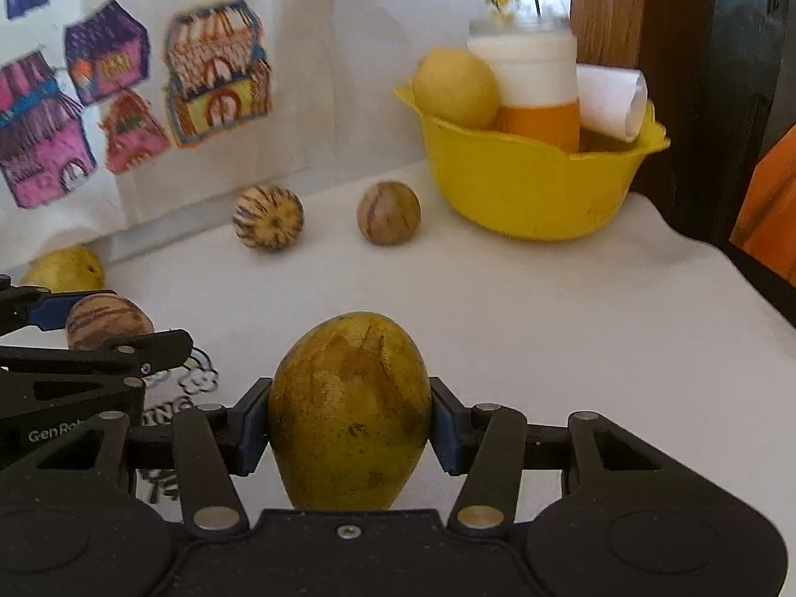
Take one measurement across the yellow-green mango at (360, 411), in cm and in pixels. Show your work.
Real size ≈ 4.4 cm
Endpoints: (268, 411), (431, 411)
Size in pixels = 431 - 268 = 163 px
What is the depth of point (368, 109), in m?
0.377
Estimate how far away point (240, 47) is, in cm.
29.3
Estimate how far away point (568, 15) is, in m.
0.335
